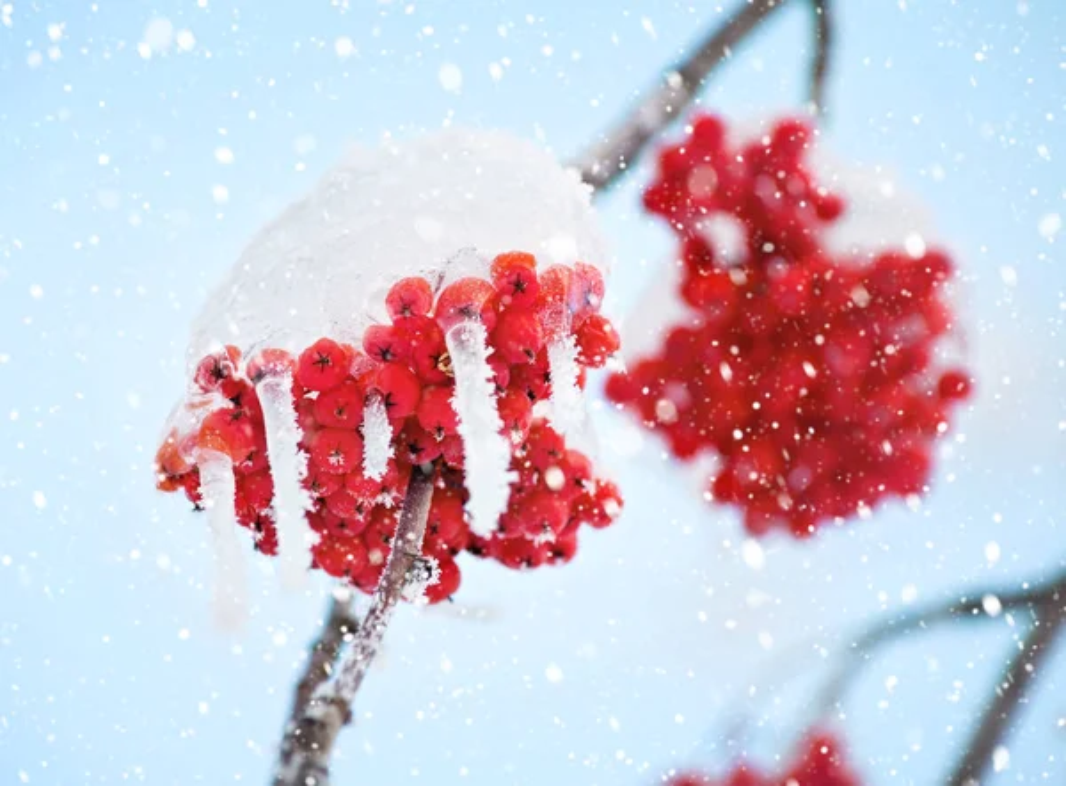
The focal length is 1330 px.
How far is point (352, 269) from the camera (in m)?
0.248
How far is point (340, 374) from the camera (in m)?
0.229
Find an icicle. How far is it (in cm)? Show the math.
Position in the image: (286, 477)
Edge pixels: (276, 376), (297, 587)
Span in pixels = √((297 − 276)² + (587 − 376)²) = 212 px
Real span ≈ 3.6 cm
Depth = focal length × real span ÷ span in pixels = 1330 × 3.6 ÷ 212 = 22.6 cm
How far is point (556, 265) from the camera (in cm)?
24.1
